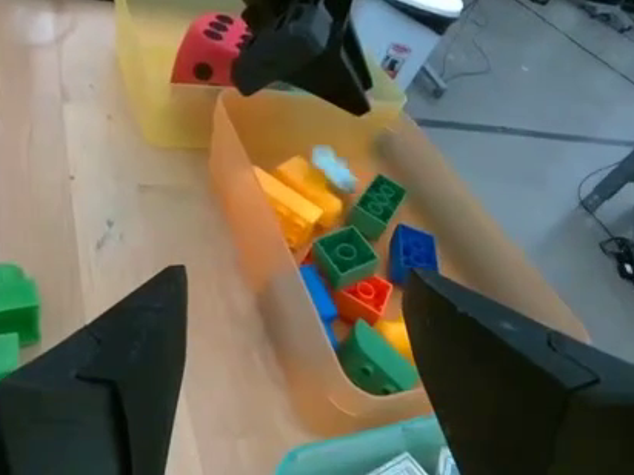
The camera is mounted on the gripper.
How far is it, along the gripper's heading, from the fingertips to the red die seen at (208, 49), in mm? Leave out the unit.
326

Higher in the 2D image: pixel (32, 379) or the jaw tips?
the jaw tips

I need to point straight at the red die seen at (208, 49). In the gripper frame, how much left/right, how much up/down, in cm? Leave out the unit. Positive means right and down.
(-4.8, -3.0)

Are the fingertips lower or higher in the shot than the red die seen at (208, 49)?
lower

